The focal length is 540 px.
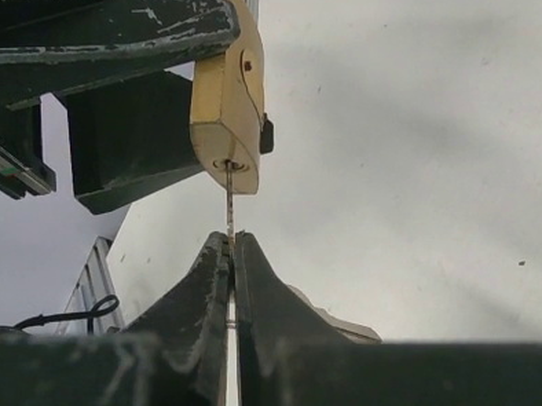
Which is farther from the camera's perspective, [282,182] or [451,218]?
[282,182]

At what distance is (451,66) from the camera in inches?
10.66

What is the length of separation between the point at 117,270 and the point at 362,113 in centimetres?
37.9

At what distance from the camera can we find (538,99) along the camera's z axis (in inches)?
8.78

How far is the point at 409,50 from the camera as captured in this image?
304mm

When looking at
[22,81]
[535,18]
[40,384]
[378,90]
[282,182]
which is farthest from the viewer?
[282,182]

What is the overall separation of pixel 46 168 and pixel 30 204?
1.706 ft

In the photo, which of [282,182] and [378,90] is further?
[282,182]

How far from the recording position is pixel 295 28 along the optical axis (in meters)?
0.436

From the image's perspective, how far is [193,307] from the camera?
0.092m

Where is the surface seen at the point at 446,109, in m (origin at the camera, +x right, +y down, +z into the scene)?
(0.085, -0.046, 0.264)

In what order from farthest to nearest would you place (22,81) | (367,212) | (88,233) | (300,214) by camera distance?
1. (88,233)
2. (300,214)
3. (367,212)
4. (22,81)

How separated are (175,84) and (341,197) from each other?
5.35 inches

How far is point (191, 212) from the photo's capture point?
0.479 metres

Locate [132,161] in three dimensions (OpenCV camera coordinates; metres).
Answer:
(-0.052, -0.015, 0.198)

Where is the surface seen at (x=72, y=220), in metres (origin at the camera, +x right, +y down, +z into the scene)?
(-0.263, 0.024, 0.694)

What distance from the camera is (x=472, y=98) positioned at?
0.253 m

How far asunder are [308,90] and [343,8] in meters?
0.064

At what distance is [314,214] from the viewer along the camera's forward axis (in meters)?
0.324

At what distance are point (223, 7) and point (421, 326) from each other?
159 mm

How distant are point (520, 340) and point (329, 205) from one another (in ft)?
0.459

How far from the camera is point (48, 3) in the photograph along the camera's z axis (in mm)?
140

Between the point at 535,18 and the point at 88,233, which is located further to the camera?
the point at 88,233
